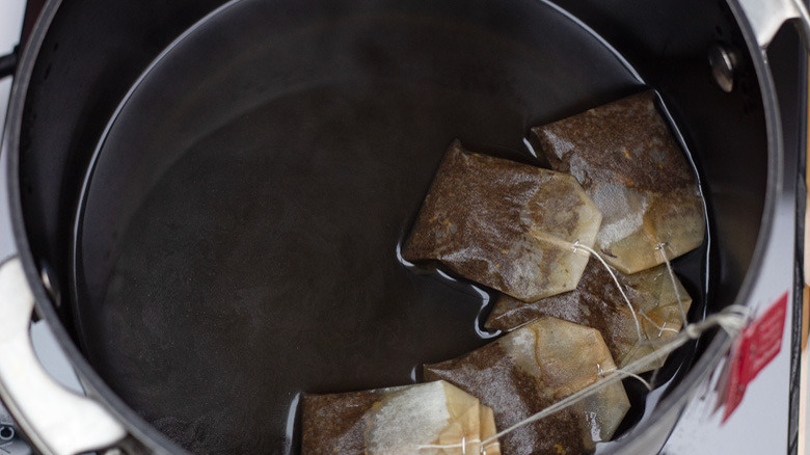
Going straight from the steeped tea bag at (609,311) to the metal rivet at (723,67) covers 3 inches.
The distance from the camera to the metal rivet at (723,67) is 14 inches.
From the look of it, the steeped tea bag at (609,311) is 13 inches from the camera.
The red tea bag tag at (754,352) is at a depth of 12 inches.
Along the camera's viewing axis, the spot at pixel (159,330) is 14 inches out.
Measured from the camera, the spot at pixel (409,136) is 14 inches away.
Seen from the camera, the spot at pixel (254,230) lies at a depth of 14 inches.
